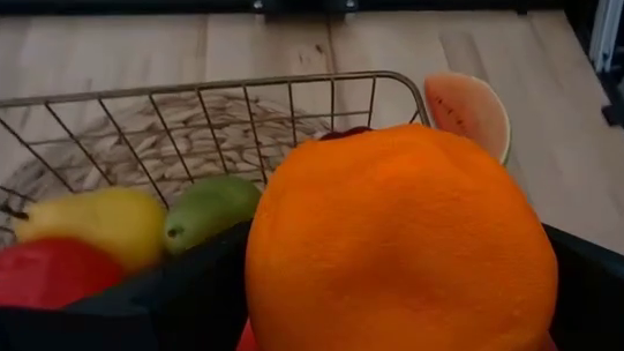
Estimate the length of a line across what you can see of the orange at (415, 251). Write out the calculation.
Actual size ≈ 6.7 cm
Opposite edges: (247, 251), (551, 251)
Apparent size = 551 − 247 = 304 px
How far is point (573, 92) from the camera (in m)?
0.461
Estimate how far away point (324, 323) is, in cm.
7.3
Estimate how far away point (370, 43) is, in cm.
45.1
